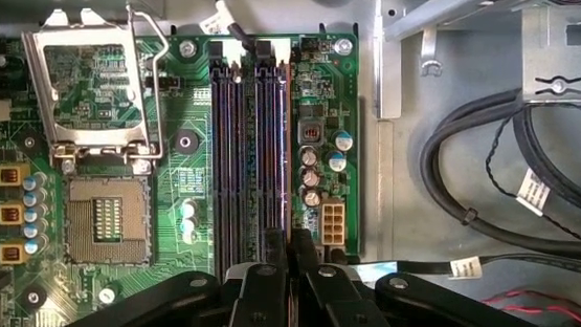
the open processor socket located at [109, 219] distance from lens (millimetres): 196
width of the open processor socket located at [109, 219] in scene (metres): 0.040
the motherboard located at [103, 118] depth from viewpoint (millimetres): 195
